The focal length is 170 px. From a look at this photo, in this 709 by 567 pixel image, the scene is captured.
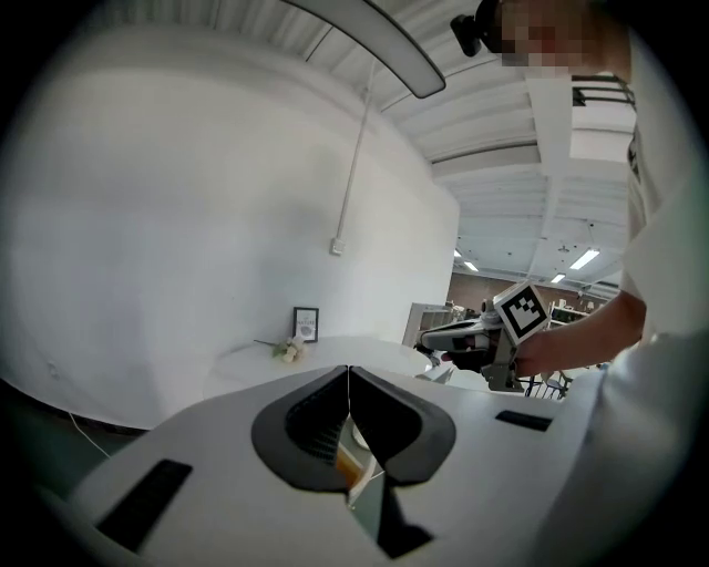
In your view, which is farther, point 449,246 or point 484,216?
point 484,216

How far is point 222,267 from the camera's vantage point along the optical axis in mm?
644

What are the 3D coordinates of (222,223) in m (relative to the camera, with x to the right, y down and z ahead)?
(-0.580, -0.273, 0.609)

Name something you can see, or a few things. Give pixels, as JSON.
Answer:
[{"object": "drawer", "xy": [350, 471]}]

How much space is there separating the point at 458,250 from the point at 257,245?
3.94 metres

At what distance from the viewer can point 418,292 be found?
1.70 meters

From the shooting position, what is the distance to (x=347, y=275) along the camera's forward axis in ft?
3.58

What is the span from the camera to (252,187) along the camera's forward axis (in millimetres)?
654

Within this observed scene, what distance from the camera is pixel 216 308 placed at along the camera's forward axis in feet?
2.14

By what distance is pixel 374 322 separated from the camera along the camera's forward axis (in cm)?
134.9

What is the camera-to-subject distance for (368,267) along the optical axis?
1196mm

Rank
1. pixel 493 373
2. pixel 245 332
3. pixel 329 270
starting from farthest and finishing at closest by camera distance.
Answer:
1. pixel 329 270
2. pixel 245 332
3. pixel 493 373

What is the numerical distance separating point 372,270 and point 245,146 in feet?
3.54

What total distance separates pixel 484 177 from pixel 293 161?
206.7 cm

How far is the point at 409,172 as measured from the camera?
1318 millimetres

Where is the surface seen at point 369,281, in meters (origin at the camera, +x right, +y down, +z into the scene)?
(0.124, -0.019, 1.226)

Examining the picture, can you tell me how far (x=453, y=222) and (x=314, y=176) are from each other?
205.4cm

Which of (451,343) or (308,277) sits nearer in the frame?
(451,343)
